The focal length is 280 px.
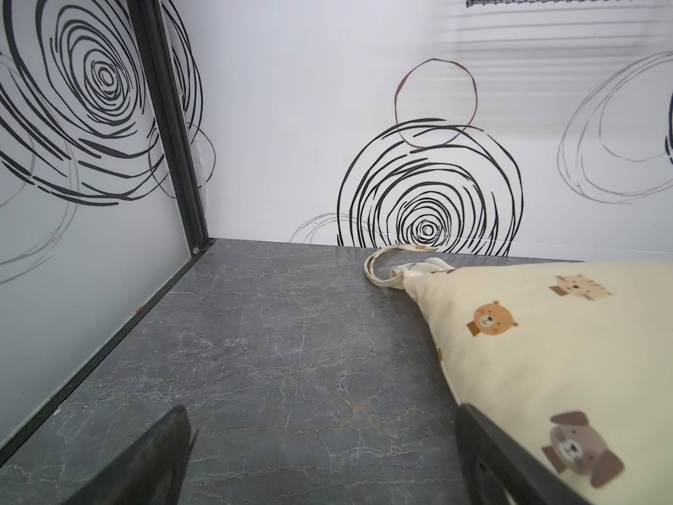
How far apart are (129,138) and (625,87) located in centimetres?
66.3

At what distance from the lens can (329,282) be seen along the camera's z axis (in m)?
0.404

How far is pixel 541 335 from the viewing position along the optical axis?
19.4 centimetres

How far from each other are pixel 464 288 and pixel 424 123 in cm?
27.5

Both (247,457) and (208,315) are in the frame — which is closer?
(247,457)

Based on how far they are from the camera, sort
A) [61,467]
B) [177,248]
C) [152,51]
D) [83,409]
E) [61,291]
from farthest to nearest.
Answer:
[177,248] → [152,51] → [61,291] → [83,409] → [61,467]

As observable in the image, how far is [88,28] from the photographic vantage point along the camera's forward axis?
1.003ft

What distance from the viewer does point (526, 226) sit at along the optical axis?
1.558 feet

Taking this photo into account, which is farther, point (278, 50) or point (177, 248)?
point (177, 248)

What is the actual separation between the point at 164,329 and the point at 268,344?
0.125 metres

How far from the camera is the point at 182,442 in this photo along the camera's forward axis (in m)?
0.087

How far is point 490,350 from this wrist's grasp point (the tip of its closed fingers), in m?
0.155

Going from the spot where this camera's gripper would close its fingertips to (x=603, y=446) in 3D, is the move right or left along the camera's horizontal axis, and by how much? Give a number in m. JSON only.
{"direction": "right", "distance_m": 0.132}

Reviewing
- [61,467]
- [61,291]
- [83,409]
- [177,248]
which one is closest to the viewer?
[61,467]

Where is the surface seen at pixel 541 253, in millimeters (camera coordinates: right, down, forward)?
(341, 2, 489)

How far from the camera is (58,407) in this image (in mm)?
234

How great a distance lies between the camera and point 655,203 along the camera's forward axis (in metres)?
0.440

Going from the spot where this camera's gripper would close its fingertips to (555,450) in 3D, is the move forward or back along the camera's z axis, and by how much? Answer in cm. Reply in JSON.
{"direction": "forward", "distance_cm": 5.5}

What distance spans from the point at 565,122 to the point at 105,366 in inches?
24.85

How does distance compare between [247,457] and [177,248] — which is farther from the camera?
[177,248]

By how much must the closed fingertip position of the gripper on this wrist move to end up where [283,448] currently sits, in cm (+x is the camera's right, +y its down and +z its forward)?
(-3.6, 9.1, 12.1)

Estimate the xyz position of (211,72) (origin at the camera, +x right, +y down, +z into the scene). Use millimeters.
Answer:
(-192, -257, 421)

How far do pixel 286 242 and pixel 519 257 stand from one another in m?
0.400

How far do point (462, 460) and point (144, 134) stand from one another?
50.1 centimetres

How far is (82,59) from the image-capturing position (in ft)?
0.993

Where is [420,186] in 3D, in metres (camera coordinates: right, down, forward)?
(0.135, -0.101, 0.466)

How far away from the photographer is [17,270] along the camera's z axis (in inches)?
9.99
